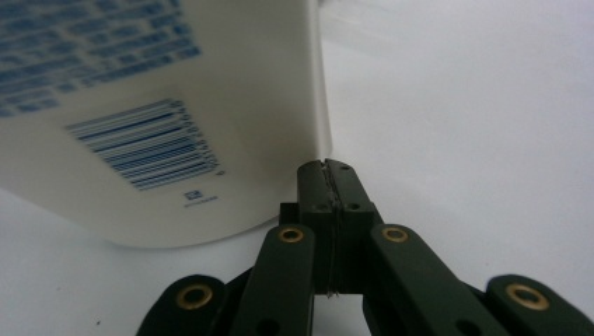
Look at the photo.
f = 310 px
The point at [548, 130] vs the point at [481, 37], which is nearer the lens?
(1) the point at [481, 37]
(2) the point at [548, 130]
(2)
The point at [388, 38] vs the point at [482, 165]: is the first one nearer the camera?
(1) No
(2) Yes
(1)
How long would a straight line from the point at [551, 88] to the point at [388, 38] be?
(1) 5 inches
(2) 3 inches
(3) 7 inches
(2)
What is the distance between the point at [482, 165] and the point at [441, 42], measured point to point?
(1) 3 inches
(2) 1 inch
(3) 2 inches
(1)
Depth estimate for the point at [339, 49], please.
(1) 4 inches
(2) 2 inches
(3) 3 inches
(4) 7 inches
(4)
